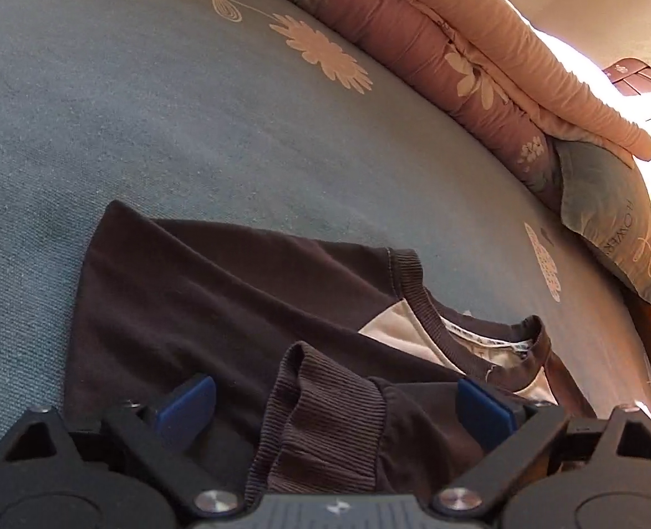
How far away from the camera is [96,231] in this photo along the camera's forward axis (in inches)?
5.94

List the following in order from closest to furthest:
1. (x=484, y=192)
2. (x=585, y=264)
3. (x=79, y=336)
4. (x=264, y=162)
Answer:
(x=79, y=336) < (x=264, y=162) < (x=484, y=192) < (x=585, y=264)

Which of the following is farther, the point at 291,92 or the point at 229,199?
the point at 291,92

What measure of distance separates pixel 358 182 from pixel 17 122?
24.3 cm

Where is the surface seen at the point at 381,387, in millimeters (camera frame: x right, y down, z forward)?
(26, 58, 189)

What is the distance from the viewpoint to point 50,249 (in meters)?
0.14

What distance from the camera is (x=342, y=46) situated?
1.724 ft

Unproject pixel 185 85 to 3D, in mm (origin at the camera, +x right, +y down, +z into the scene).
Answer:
(-96, -124, 255)

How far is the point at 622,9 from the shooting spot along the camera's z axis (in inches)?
51.62

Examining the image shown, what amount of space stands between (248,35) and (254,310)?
0.31 metres

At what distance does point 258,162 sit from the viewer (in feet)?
0.84

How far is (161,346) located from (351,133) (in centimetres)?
28.1

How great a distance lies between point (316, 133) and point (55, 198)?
216mm

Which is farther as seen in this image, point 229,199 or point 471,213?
point 471,213

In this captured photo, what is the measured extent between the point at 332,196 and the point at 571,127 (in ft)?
2.25

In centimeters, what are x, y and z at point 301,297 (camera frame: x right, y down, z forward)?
(-1.2, 1.6, 20.7)

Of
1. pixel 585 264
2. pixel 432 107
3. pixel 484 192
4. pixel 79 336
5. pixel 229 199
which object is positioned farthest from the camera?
pixel 585 264

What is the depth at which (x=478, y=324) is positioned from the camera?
304 mm

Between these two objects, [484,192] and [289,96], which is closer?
[289,96]

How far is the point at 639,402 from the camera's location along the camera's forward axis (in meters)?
0.53

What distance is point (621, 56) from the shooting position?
1.27m

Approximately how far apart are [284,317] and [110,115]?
0.15 metres

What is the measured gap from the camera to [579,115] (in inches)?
26.06
